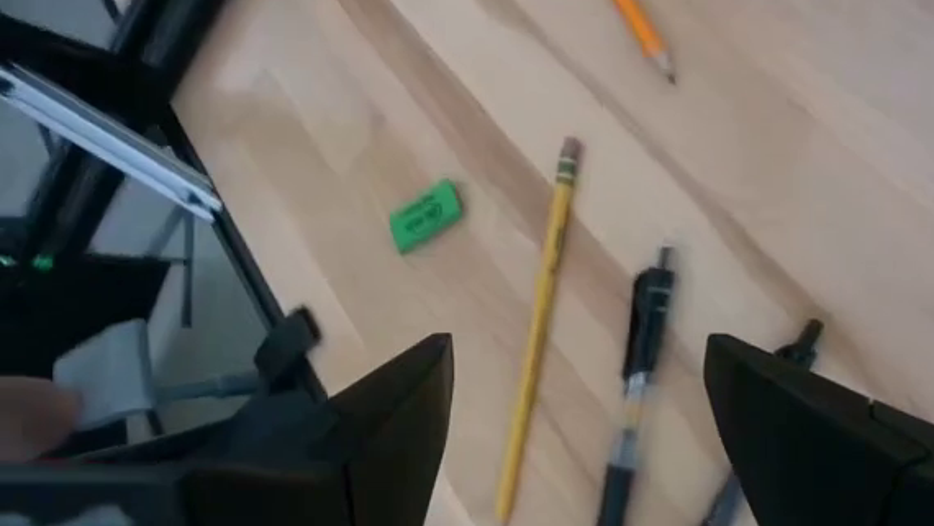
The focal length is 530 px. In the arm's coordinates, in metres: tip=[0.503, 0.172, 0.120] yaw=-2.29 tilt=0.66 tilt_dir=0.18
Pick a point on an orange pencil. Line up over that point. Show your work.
Orange pencil: at (652, 46)
Where the gripper would land: (707, 318)
Error right in the image ~ -0.020 m
Error up in the image ~ 0.114 m
Image right, in the arm's axes = (cos(yaw), sin(yaw)) = (cos(-2.29), sin(-2.29)) = (-0.659, -0.752)
Image up, in the arm's axes = (-sin(yaw), cos(yaw)) = (0.752, -0.659)
Move = error right * image right + error up * image up = -0.020 * (-0.659, -0.752) + 0.114 * (0.752, -0.659) = (0.099, -0.060) m
Target = tip + move = (0.503, 0.172) + (0.099, -0.060) = (0.602, 0.112) m
Distance to move = sqrt(0.099**2 + (-0.060)**2) = 0.116 m
Lined up before moving (within 0.02 m)? 0.116 >= 0.02, so no
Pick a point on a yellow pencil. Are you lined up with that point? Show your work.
Yellow pencil: at (574, 148)
Where the gripper would land: (707, 318)
Error right in the image ~ -0.057 m
Error up in the image ~ 0.075 m
Image right, in the arm's axes = (cos(yaw), sin(yaw)) = (cos(-2.29), sin(-2.29)) = (-0.659, -0.752)
Image up, in the arm's axes = (-sin(yaw), cos(yaw)) = (0.752, -0.659)
Move = error right * image right + error up * image up = -0.057 * (-0.659, -0.752) + 0.075 * (0.752, -0.659) = (0.094, -0.007) m
Target = tip + move = (0.503, 0.172) + (0.094, -0.007) = (0.597, 0.165) m
Distance to move = sqrt(0.094**2 + (-0.007)**2) = 0.094 m
Lined up (within 0.02 m)? 0.094 >= 0.02, so no
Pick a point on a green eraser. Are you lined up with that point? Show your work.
Green eraser: at (431, 212)
Where the gripper would land: (707, 318)
Error right in the image ~ -0.134 m
Error up in the image ~ 0.050 m
Image right, in the arm's axes = (cos(yaw), sin(yaw)) = (cos(-2.29), sin(-2.29)) = (-0.659, -0.752)
Image up, in the arm's axes = (-sin(yaw), cos(yaw)) = (0.752, -0.659)
Move = error right * image right + error up * image up = -0.134 * (-0.659, -0.752) + 0.050 * (0.752, -0.659) = (0.126, 0.068) m
Target = tip + move = (0.503, 0.172) + (0.126, 0.068) = (0.629, 0.240) m
Distance to move = sqrt(0.126**2 + 0.068**2) = 0.143 m
Lined up (within 0.02 m)? 0.143 >= 0.02, so no
